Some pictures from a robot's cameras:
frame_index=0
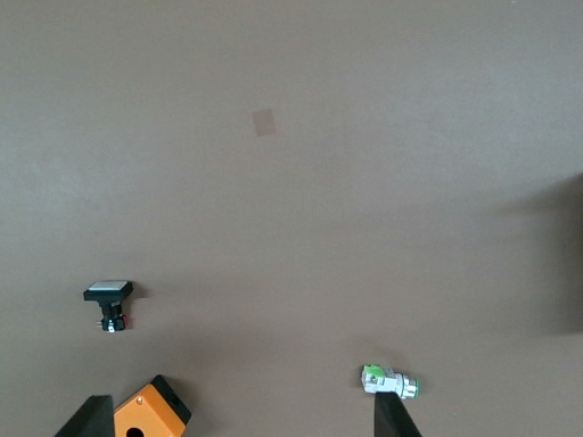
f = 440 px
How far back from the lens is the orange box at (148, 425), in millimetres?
491 millimeters.

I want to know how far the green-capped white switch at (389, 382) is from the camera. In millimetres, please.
509 millimeters.

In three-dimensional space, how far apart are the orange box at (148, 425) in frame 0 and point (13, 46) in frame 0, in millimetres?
486 millimeters.

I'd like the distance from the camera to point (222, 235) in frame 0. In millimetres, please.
538 millimeters.

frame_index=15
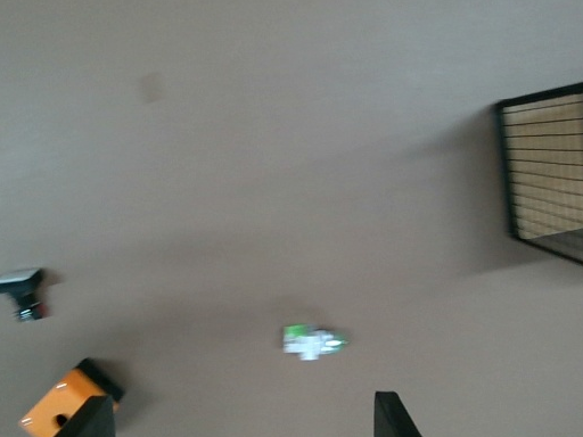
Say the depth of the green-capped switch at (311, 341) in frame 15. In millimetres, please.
509 millimeters.

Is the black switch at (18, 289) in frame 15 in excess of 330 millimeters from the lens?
Yes.

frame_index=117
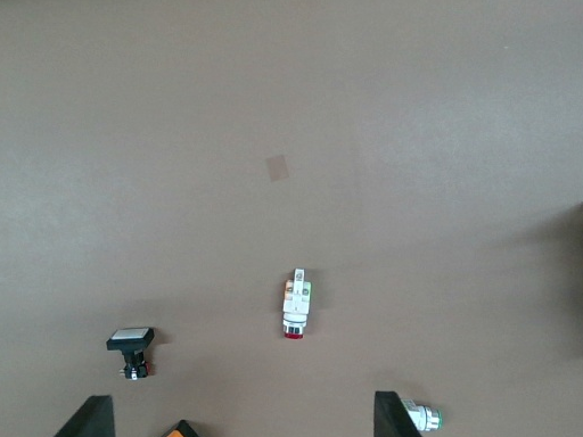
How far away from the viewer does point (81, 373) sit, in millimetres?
556 millimeters.

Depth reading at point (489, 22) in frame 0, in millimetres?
509 millimeters.

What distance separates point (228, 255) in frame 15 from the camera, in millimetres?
523 millimeters.

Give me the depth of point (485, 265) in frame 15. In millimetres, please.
528 millimeters.

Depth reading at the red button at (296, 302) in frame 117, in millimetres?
515 millimeters.

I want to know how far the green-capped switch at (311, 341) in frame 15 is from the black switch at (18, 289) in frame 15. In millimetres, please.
345 millimeters.

